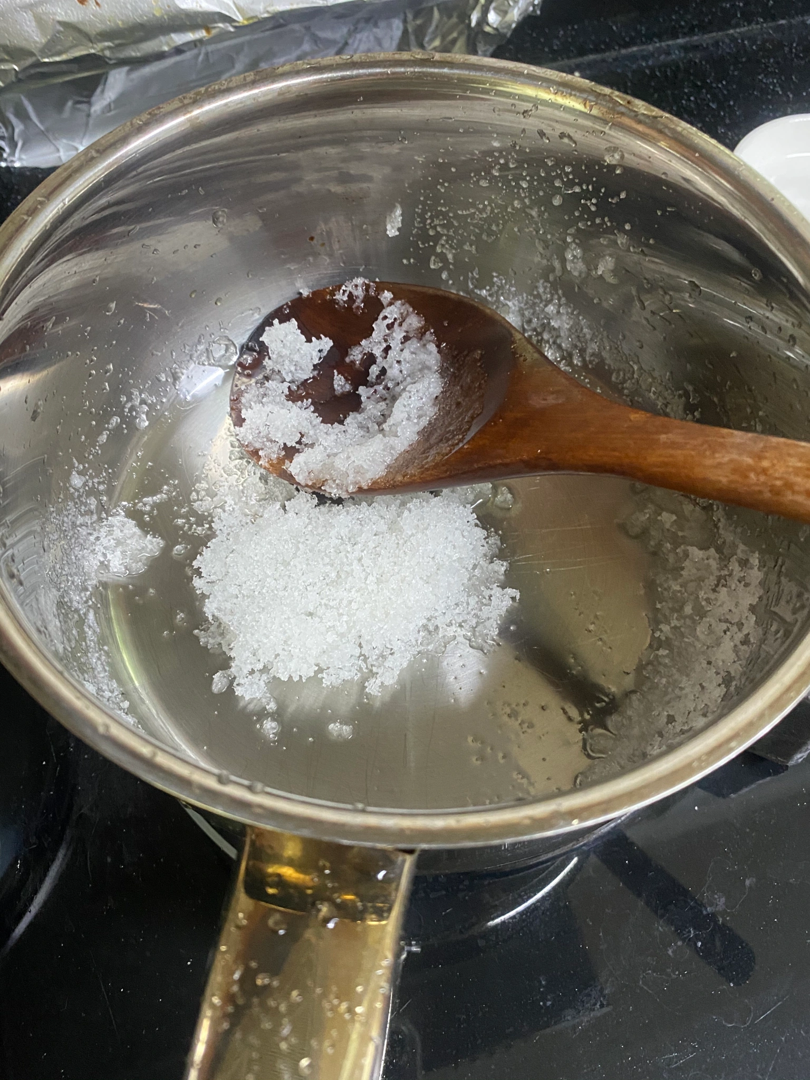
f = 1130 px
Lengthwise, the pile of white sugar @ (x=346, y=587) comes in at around 2.8 inches.
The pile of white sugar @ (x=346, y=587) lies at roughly 10.3 inches from the camera.
